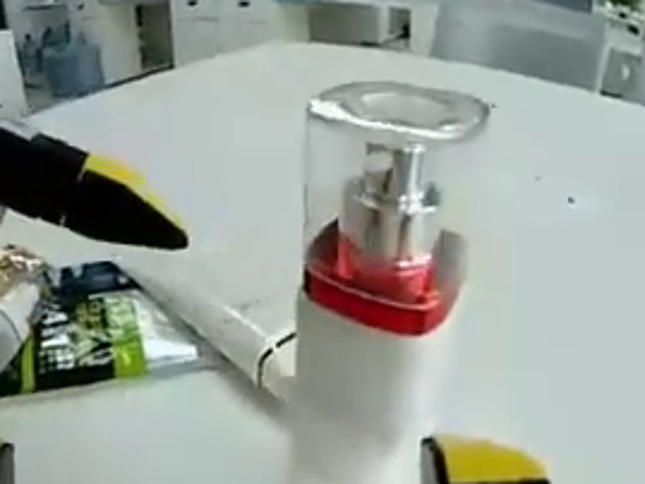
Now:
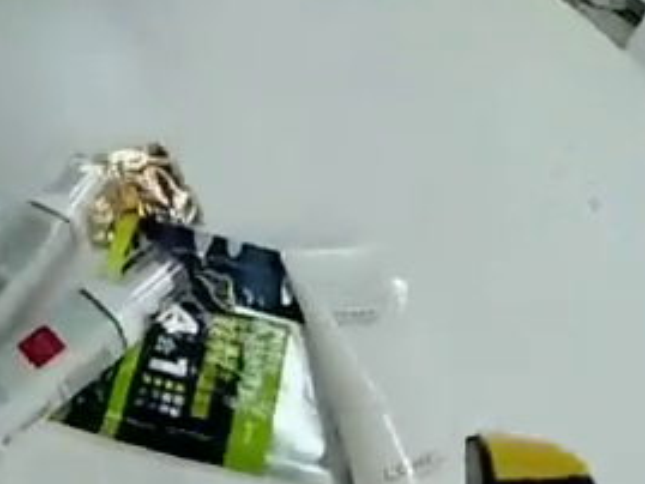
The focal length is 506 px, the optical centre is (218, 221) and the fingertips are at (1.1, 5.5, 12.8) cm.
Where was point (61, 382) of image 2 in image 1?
out of view
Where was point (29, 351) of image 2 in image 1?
out of view
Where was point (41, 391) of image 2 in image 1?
out of view
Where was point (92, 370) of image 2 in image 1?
[1, 355]
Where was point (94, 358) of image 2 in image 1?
out of view
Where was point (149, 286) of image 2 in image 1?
[23, 297]
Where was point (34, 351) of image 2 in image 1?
out of view
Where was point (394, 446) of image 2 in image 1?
[258, 334]
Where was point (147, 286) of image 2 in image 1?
[21, 297]
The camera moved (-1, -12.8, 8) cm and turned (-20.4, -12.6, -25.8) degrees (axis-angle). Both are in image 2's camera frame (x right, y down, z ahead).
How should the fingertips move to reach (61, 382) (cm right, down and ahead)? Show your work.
Match in image 1: out of view, so can't triangulate
Estimated depth ≈ 18.3 cm
Right of the camera ≈ -6.1 cm
Down from the camera ≈ 6.3 cm
From the fingertips = (right, down, depth) − fingertips = (-6.1, 6.3, 18.3) − (1.1, 5.5, 12.8) = (-7.2, 0.8, 5.5) cm
Would closing now pinch that exact spot? no
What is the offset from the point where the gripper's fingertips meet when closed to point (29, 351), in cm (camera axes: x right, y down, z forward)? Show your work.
Match in image 1: out of view, so can't triangulate
Estimated depth ≈ 18.3 cm
Right of the camera ≈ -7.3 cm
Down from the camera ≈ 5.1 cm
From the fingertips = (right, down, depth) − fingertips = (-7.3, 5.1, 18.3) − (1.1, 5.5, 12.8) = (-8.4, -0.4, 5.5) cm
Would closing now pinch that exact spot? no
